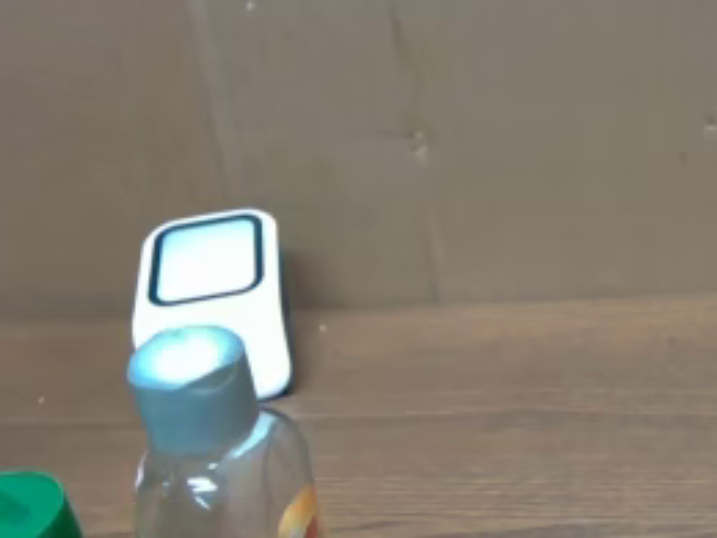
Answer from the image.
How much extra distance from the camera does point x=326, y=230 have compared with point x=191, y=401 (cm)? 43.8 cm
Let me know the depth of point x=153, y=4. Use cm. 64.4 cm
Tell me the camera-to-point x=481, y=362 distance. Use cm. 55.7 cm
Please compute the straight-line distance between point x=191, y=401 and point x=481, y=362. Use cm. 34.8 cm
